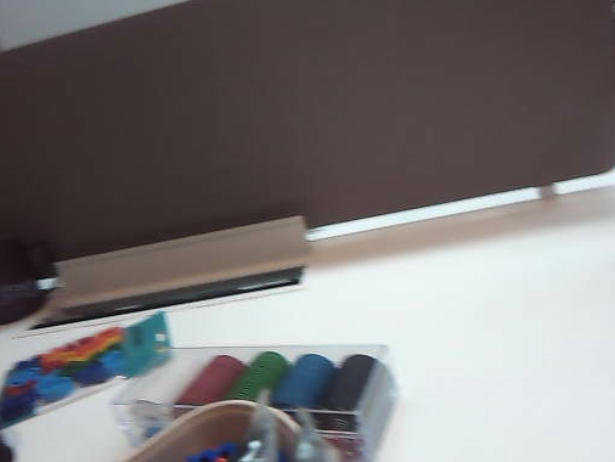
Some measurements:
Check whether the surface at [204, 178] lies at a greater depth than the surface at [509, 77]. -> yes
Check whether the surface at [381, 428] lies at a greater depth than the surface at [241, 106]. -> no
Check whether the surface at [51, 157] lies at a greater depth than the surface at [321, 417]. -> yes
Estimate the camera's range to the surface at [401, 242]. A rough figure will do. -> 699 mm
Based on this photo, what's the distance between the surface at [509, 77] and the surface at [381, 428]? A rough figure will do. -> 462 mm
Any idea how far the surface at [321, 417] is from the surface at [51, 157]? A rough figure will do. -> 594 mm
Measure the surface at [204, 178] to the surface at [401, 242], straight line. A rough figure will do. -> 281 mm
